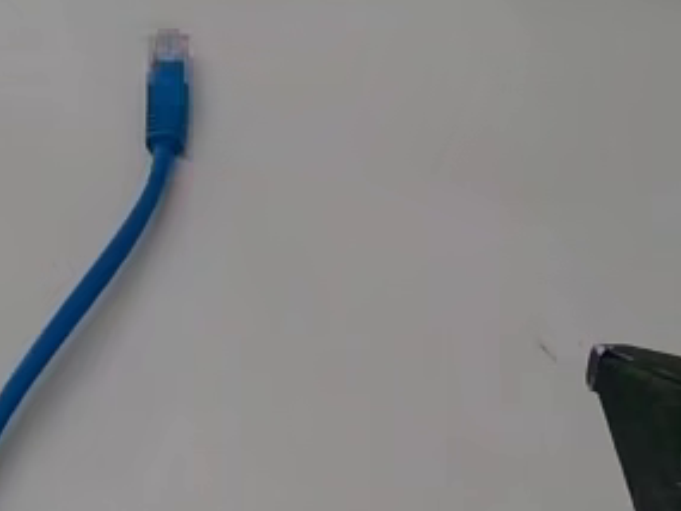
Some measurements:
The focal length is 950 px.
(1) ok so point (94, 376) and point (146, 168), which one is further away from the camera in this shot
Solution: point (146, 168)
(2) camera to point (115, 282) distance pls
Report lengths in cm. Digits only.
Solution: 21.0
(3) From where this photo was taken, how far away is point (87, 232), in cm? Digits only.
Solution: 21.6
